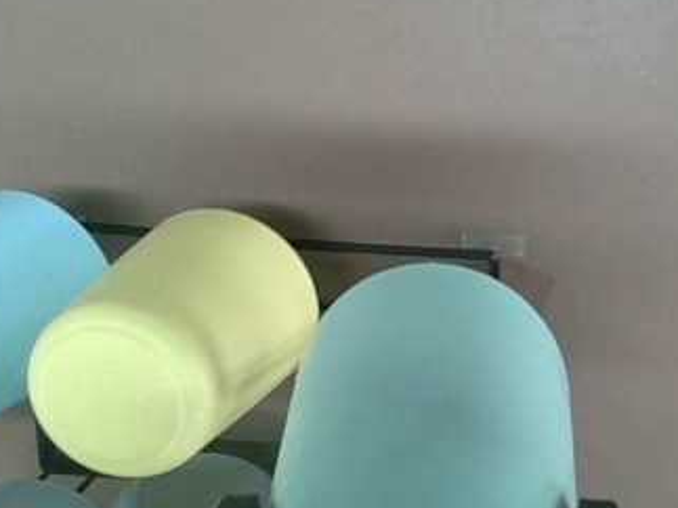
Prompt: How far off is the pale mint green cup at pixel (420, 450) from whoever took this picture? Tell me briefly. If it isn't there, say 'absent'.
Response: Looks like 14.1cm.

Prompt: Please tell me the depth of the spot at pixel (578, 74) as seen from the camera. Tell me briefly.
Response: 35.5cm or so.

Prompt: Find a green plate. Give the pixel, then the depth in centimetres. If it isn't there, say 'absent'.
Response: absent

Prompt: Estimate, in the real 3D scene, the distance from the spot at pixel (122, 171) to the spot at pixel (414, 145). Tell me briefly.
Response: Around 14.1cm.

